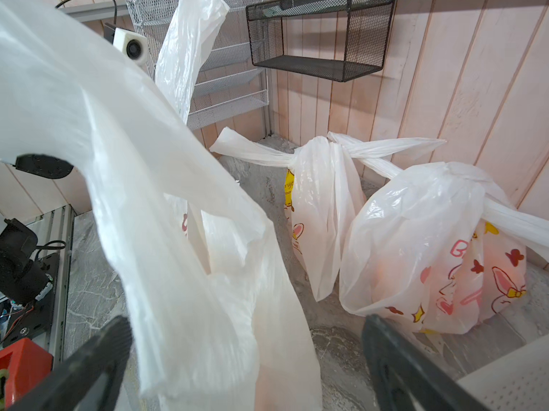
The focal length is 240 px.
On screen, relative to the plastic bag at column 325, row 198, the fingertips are lower.
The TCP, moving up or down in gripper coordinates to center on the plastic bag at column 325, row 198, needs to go 3 inches down.
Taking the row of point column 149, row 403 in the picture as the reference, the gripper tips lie above it.
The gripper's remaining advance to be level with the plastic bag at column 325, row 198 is 10 inches.
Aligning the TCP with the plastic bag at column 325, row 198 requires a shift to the right.
